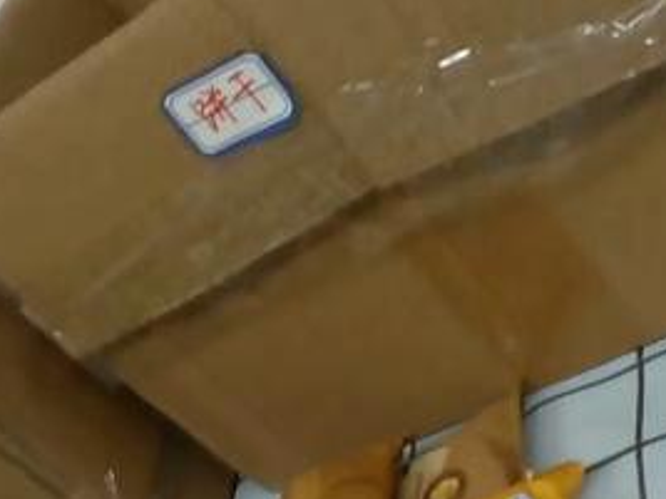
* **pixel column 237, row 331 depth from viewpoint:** 51.1 cm
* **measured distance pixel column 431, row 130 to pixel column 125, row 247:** 11.4 cm
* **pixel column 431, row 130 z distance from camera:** 43.2 cm
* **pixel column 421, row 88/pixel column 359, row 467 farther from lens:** pixel column 359, row 467
